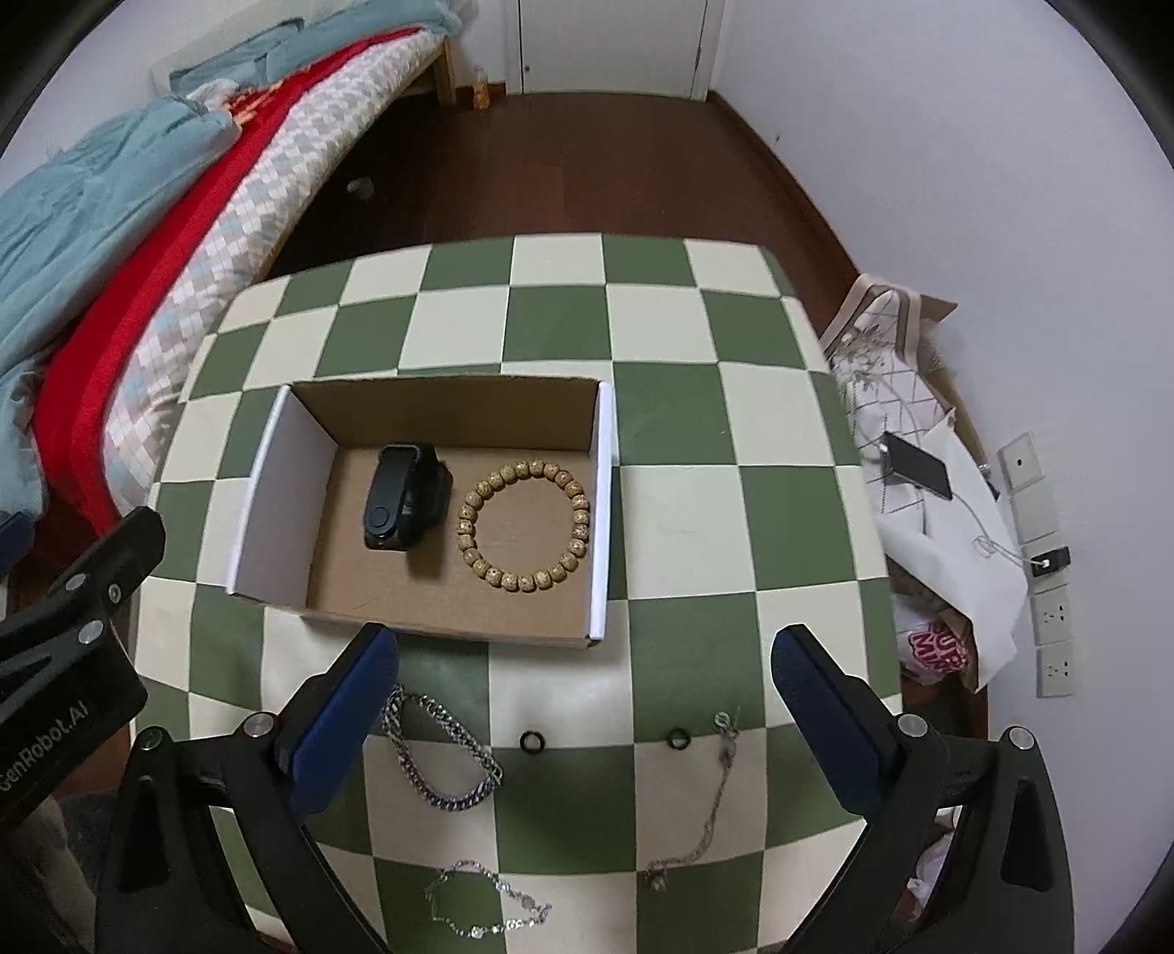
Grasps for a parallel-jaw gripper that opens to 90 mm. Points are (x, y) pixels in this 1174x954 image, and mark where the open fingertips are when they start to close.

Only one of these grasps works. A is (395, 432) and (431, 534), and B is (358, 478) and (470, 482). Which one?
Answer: B

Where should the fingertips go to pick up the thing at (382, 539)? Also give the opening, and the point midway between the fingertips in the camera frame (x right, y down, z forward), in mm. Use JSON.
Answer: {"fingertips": [[363, 498], [457, 500]], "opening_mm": 58, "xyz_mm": [-97, 0, 238]}

